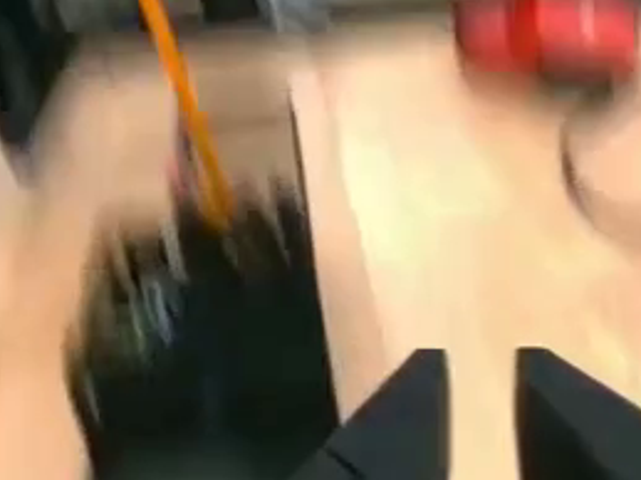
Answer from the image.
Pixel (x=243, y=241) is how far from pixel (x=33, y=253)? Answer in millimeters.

Straight line: 140 millimeters.

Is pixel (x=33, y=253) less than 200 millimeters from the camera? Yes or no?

No

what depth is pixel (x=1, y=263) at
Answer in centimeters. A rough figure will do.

That's 47 centimeters.

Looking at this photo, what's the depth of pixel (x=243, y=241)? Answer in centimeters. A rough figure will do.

I'd estimate 41 centimeters.

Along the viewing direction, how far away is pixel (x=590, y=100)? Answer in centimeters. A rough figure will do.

Roughly 56 centimeters.

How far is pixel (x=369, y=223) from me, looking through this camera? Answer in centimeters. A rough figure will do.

47 centimeters or so.

